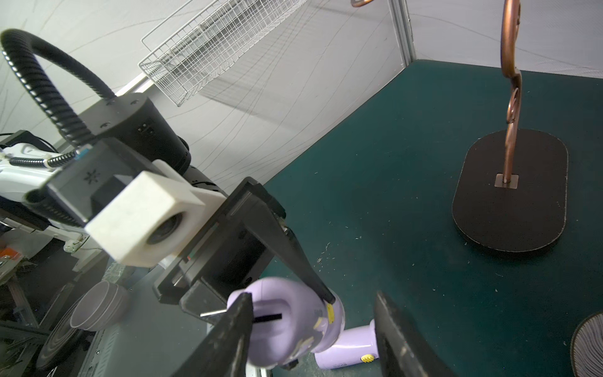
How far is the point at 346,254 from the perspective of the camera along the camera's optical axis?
1.322 ft

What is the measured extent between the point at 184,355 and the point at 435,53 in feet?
3.165

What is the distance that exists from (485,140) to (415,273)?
0.266m

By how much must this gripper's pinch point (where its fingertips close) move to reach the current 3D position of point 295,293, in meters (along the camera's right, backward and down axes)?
(-0.007, -0.005, -0.002)

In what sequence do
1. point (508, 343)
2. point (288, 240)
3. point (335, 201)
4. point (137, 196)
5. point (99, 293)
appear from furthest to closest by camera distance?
point (99, 293), point (335, 201), point (508, 343), point (288, 240), point (137, 196)

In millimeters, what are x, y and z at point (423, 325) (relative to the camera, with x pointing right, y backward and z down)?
(153, -284, 178)

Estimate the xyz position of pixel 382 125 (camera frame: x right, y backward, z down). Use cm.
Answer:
(20.7, -59.5, -15.3)

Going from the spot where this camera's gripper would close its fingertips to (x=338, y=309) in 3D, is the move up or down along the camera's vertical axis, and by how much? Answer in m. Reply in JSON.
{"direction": "down", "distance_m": 0.032}

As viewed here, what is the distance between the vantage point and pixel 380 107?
25.80 inches

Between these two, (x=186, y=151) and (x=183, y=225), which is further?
(x=186, y=151)

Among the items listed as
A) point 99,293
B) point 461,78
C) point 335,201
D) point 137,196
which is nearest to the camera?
point 137,196

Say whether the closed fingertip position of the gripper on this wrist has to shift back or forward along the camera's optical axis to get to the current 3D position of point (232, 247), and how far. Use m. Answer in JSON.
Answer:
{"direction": "forward", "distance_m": 0.053}

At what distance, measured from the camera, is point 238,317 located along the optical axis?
0.080 metres

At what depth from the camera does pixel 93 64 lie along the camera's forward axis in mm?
455

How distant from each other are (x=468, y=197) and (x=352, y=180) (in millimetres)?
233

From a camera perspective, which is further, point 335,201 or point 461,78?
point 461,78

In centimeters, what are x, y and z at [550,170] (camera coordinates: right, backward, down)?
(35.2, -30.7, -1.7)

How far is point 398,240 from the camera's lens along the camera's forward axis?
1.217ft

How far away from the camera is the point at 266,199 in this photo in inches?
6.68

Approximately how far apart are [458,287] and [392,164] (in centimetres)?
26.2

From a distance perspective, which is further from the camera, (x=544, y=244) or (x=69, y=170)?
(x=544, y=244)

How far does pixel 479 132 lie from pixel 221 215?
19.81 inches

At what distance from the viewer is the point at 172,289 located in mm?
140

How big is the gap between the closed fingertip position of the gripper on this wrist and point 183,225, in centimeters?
6.8

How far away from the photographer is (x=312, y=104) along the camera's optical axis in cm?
66.8

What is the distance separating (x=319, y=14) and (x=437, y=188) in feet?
1.667

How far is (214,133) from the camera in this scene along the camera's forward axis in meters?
0.603
